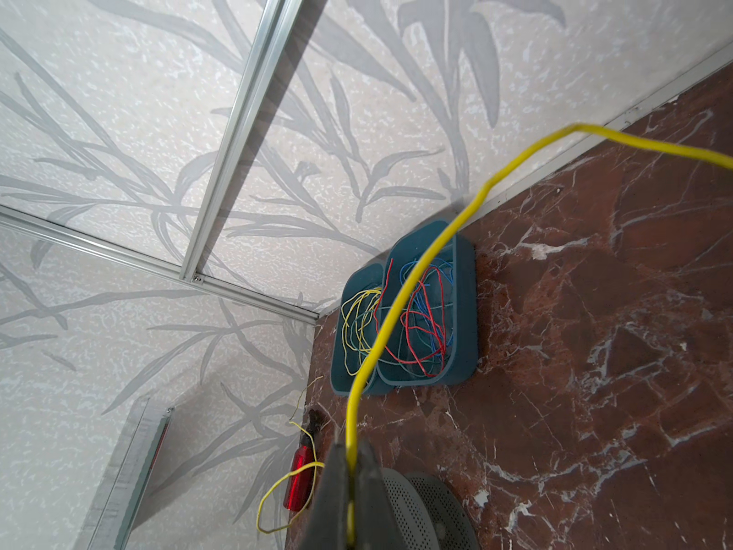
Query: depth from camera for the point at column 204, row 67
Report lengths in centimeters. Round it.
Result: Somewhere near 39 centimeters.
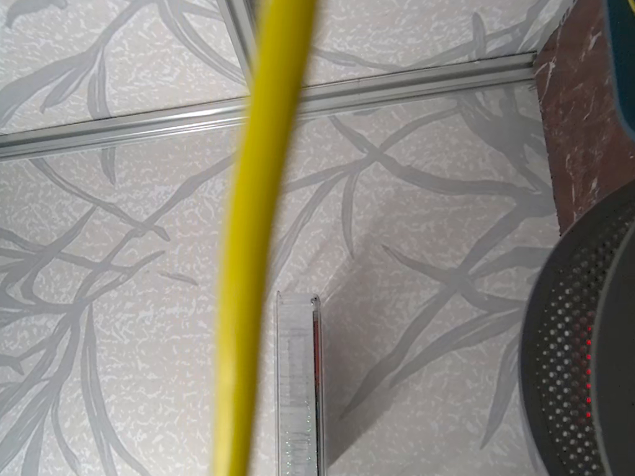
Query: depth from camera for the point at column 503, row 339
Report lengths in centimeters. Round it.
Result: Somewhere near 62 centimeters.
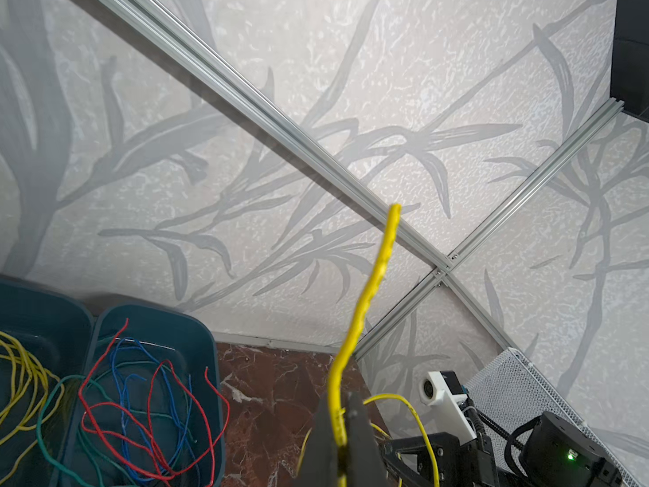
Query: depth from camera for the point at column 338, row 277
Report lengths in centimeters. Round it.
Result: Somewhere near 71 centimeters.
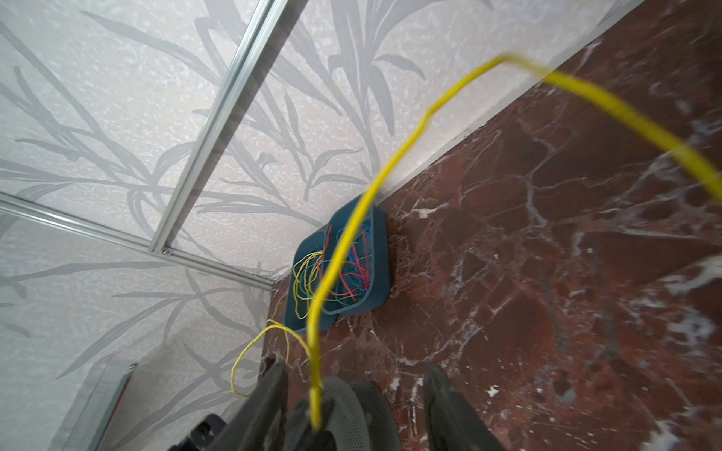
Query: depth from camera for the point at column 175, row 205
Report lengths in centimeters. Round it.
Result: Somewhere near 63 centimeters.
